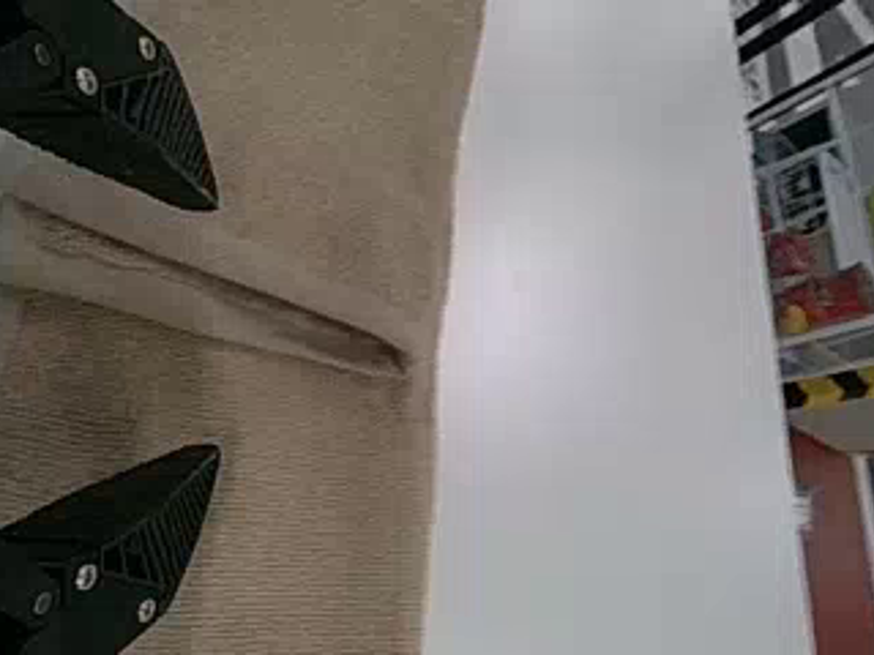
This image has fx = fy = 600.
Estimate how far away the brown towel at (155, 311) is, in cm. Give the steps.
Physical size ≈ 16.1 cm
Endpoints: (0, 296), (435, 338)
Apparent size = √((435 - 0)² + (338 - 296)²) = 437 px
Depth = focal length × physical size / apparent size = 600 × 16.1 / 437 = 22.1 cm
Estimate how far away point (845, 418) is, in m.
2.213
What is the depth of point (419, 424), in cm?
26.0
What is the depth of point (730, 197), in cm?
55.8
